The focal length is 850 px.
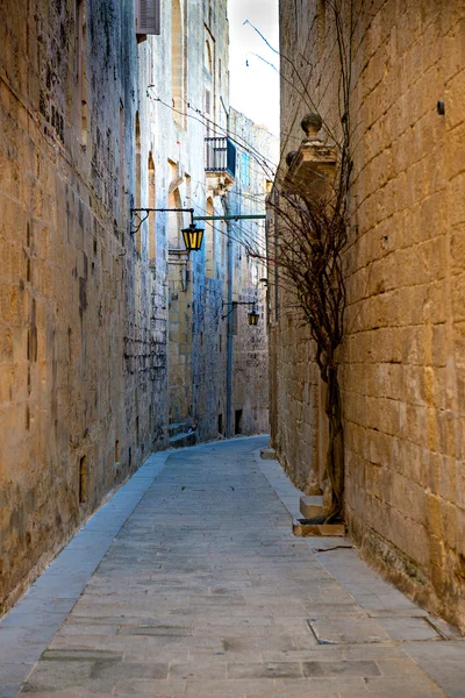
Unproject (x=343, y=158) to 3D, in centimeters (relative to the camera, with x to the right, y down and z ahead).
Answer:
(90, -154, 686)

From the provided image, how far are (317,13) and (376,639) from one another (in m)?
6.61

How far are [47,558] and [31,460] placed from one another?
32.7 inches

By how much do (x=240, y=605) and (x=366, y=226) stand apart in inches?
111

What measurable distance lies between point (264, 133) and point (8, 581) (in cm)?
2837

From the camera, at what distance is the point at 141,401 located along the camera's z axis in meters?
13.9

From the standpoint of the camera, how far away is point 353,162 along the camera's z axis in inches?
261

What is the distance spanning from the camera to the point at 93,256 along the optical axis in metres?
8.56

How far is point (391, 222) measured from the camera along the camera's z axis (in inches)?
212

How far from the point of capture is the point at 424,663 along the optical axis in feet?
12.2

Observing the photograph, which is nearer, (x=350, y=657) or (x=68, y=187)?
(x=350, y=657)

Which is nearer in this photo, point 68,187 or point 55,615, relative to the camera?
point 55,615

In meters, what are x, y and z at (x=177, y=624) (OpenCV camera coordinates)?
(-0.29, 1.44, 4.44)

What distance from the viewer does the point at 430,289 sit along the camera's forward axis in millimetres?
4609

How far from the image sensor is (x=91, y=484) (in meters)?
8.27

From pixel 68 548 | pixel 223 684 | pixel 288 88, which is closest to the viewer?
pixel 223 684

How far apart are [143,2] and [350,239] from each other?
9062 mm

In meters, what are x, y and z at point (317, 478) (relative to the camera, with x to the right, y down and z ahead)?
(0.91, 1.38, 9.05)

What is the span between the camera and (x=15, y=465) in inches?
197

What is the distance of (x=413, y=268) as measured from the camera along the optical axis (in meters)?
4.93

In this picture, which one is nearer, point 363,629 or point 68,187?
point 363,629

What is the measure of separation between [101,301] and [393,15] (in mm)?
4925

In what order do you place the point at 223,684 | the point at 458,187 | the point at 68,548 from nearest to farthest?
the point at 223,684, the point at 458,187, the point at 68,548
